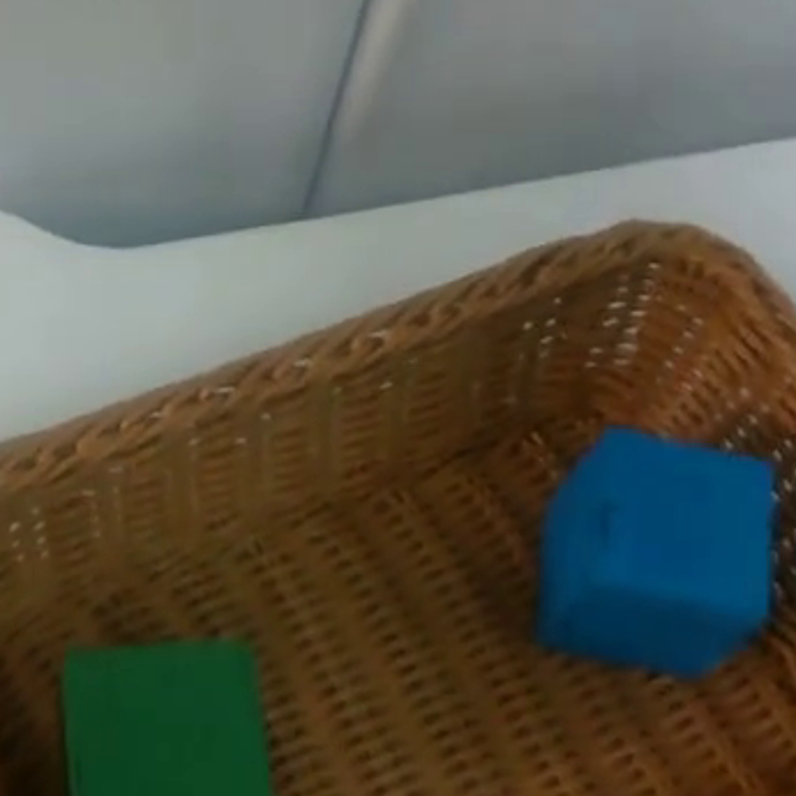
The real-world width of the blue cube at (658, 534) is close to 6.6 centimetres.
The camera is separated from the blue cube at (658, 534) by 38.9 centimetres.
